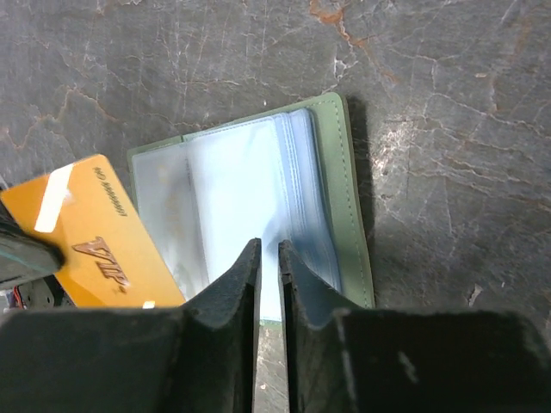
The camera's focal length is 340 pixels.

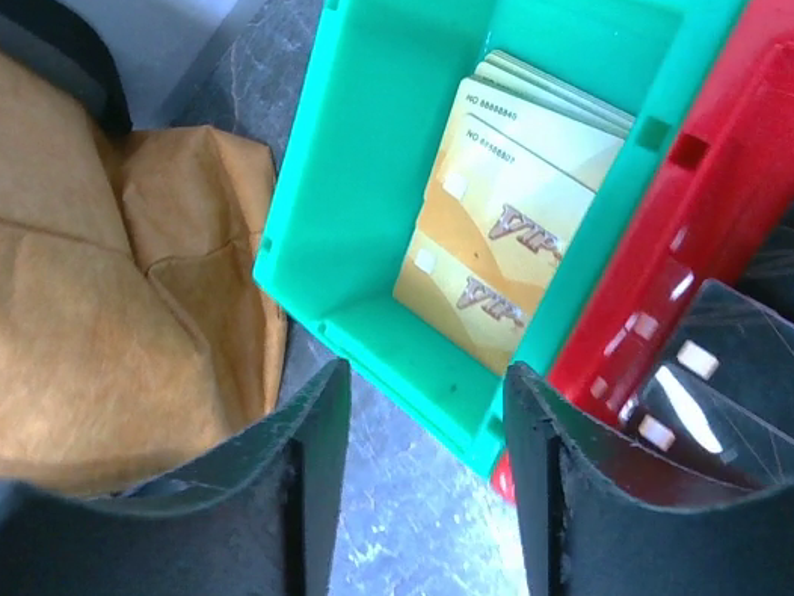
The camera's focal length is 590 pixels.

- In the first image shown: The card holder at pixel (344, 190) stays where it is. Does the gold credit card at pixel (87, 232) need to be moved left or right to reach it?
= right
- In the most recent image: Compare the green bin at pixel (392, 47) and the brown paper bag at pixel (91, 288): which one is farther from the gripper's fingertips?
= brown paper bag
